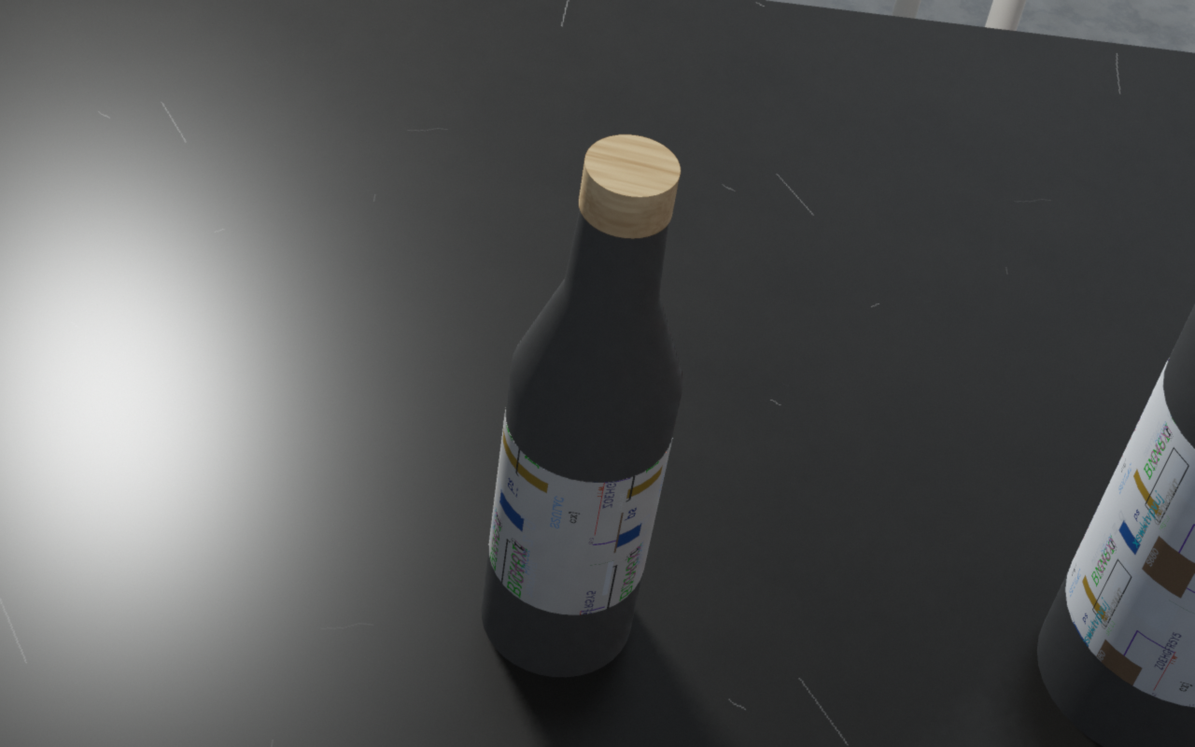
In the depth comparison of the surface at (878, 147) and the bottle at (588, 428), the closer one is the bottle at (588, 428).
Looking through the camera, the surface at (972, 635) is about 77cm away.
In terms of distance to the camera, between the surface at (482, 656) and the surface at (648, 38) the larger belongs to the surface at (648, 38).
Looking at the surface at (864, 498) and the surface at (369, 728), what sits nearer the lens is the surface at (369, 728).
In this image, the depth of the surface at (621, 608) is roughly 71cm.
